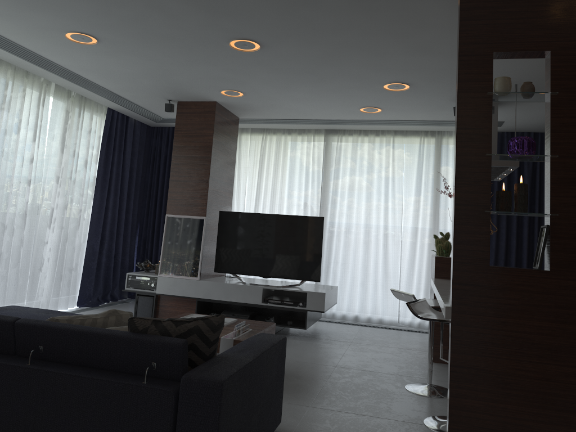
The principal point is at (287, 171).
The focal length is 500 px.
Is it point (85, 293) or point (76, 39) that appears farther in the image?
point (85, 293)

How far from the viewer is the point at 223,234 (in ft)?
18.7

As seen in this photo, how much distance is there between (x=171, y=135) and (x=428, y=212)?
386cm

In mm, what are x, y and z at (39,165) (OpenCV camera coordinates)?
(-2703, -71, 5409)

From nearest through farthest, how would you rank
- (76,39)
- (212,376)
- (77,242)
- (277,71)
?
1. (212,376)
2. (76,39)
3. (277,71)
4. (77,242)

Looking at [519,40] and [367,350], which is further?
[367,350]

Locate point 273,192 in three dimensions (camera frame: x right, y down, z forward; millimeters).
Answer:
(-202, 288, 6995)

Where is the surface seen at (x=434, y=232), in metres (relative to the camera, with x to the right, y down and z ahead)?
(1.88, 0.77, 6.36)

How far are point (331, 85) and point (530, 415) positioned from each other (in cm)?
330

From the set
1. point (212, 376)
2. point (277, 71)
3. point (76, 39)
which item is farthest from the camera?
point (277, 71)

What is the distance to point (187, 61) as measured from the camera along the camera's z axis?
14.7 feet

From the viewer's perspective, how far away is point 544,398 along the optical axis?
235 cm

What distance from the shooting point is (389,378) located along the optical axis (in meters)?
3.91

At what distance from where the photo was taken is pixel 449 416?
2.44m

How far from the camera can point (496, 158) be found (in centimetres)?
262

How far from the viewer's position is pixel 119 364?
6.81ft

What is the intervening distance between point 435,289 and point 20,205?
4.19 meters

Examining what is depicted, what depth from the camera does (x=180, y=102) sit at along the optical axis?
5.91m

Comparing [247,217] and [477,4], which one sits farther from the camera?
[247,217]

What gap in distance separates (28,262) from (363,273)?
3.97 m

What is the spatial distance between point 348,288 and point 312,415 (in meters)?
3.66

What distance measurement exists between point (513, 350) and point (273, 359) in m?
1.18

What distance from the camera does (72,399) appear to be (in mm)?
2004
